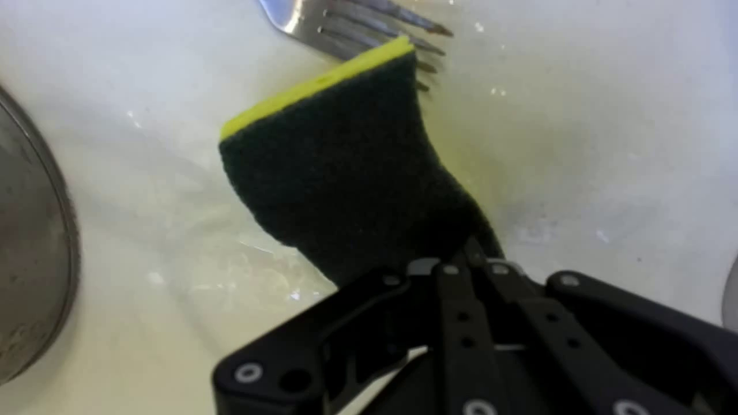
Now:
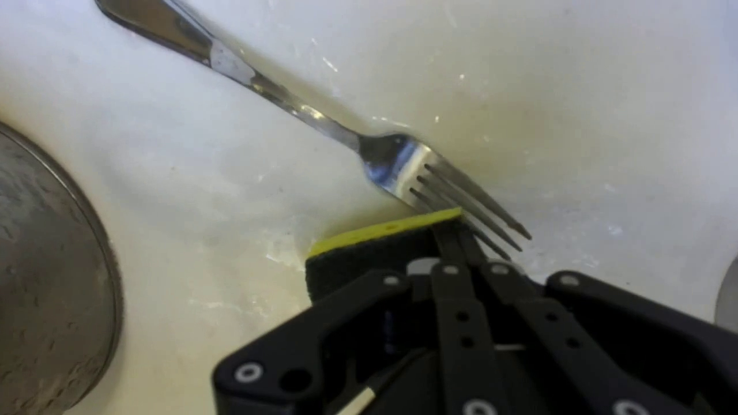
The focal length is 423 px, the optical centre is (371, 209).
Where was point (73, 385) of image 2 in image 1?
[15, 350]
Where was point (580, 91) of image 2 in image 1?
[603, 49]
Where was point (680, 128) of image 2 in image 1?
[703, 97]
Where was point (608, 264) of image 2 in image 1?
[615, 240]
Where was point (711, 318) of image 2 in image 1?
[715, 302]
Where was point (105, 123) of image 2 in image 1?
[68, 52]
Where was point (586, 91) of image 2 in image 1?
[608, 50]
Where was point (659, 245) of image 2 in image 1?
[669, 223]
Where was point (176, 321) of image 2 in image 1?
[140, 285]
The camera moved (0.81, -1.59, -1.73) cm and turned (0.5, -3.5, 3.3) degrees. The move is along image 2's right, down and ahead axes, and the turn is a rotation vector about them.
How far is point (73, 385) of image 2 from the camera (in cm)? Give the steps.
In image 1: (15, 350)
Lens distortion: small
Corrected for the turn = (15, 350) rotated by (-0.5, 3.5, -3.3) degrees = (64, 366)
Shift in y = 366 - 385 = -19 px
Pixels from centre = 366 - 209 = 157 px
Depth = (focal length · move down - pixels from centre · move ahead) / shift = (423 · (-1.59) - 157 · (-1.73)) / (-19) = (-672.57 - (-271.61)) / (-19) = -400.96 / (-19) = 21.1 cm
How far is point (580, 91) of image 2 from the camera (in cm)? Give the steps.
In image 1: (603, 49)
Lens distortion: small
Corrected for the turn = (603, 49) rotated by (-0.5, 3.5, -3.3) degrees = (627, 33)
Shift in y = 33 - 91 = -58 px
Pixels from centre = 33 - 209 = -176 px
Depth = (focal length · move down - pixels from centre · move ahead) / shift = (423 · (-1.59) - (-176) · (-1.73)) / (-58) = (-672.57 - 304.48) / (-58) = -977.05 / (-58) = 16.8 cm
